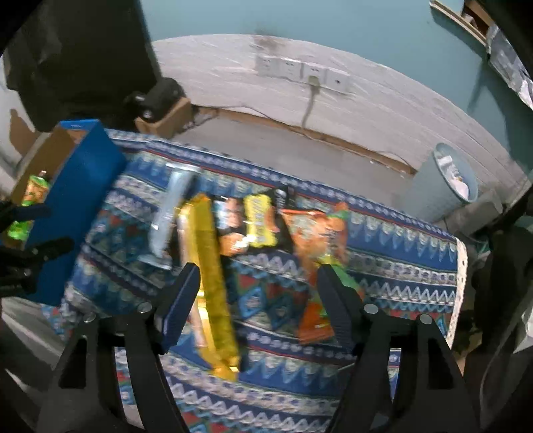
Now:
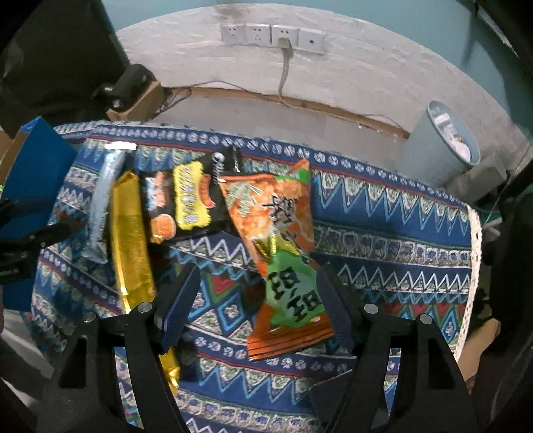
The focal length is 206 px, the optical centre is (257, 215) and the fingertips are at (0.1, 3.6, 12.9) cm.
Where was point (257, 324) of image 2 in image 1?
[302, 321]
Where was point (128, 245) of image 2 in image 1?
[205, 256]
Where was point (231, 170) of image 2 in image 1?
[287, 204]
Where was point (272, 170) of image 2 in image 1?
[318, 207]
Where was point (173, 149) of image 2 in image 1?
[237, 179]
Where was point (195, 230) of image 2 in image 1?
[262, 248]
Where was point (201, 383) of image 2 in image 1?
[249, 372]
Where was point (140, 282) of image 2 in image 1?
[214, 287]
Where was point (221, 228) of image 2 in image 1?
[279, 247]
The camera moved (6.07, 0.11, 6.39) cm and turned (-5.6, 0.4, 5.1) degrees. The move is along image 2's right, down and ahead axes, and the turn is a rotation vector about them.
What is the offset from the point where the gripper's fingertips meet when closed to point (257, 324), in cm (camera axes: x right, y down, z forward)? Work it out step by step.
In image 1: (302, 321)
Lens distortion: too large to triangulate
Estimated depth ≈ 14.4 cm
Right of the camera ≈ 0.0 cm
Down from the camera ≈ 8.4 cm
From the fingertips = (right, down, depth) - fingertips = (0.0, 8.4, 14.4) - (0.1, 3.6, 12.9) = (-0.1, 4.8, 1.5) cm
Between the fingers? no
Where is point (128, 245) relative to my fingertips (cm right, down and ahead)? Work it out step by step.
In image 1: (205, 256)
Lens distortion: too large to triangulate
Estimated depth ≈ 15.9 cm
Right of the camera ≈ -11.7 cm
Down from the camera ≈ 2.8 cm
From the fingertips = (right, down, depth) - fingertips = (-11.7, 2.8, 15.9) - (0.1, 3.6, 12.9) = (-11.8, -0.8, 3.0) cm
Between the fingers? no
